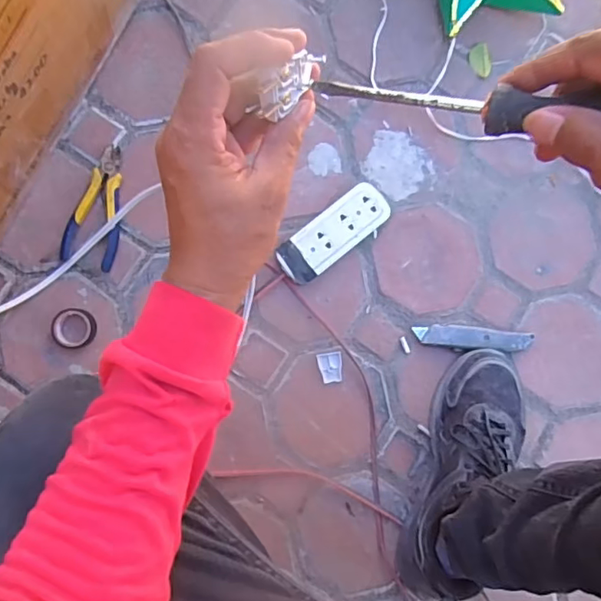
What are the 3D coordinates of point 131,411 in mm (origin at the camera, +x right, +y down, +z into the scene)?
(-90, 59, 285)

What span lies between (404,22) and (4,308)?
0.650m

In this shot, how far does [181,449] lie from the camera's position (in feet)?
0.985

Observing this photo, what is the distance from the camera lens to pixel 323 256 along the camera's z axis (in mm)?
687

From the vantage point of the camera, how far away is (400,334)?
2.382 ft

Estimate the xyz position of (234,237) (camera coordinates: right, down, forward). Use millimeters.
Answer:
(-34, -33, 279)

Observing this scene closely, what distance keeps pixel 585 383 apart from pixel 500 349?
5.79 inches

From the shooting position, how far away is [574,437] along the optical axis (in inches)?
29.08

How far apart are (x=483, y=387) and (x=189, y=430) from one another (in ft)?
1.546

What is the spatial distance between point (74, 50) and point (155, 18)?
151mm

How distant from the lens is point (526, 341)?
720mm

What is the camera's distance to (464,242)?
0.738 metres

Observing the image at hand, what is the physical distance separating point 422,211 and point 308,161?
0.167 meters

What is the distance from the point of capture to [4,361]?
66.4 centimetres

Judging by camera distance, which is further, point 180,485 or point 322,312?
point 322,312

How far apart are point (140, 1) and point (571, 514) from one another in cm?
74.9

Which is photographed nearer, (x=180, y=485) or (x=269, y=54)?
(x=269, y=54)

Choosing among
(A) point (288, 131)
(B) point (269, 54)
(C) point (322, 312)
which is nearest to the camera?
(B) point (269, 54)

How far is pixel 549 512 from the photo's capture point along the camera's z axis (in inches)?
19.35

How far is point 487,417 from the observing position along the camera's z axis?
0.657 m

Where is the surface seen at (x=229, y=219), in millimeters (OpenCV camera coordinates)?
(-36, -41, 275)

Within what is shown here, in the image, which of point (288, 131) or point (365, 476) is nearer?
point (288, 131)

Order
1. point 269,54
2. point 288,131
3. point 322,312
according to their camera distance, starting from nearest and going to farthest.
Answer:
point 269,54 → point 288,131 → point 322,312
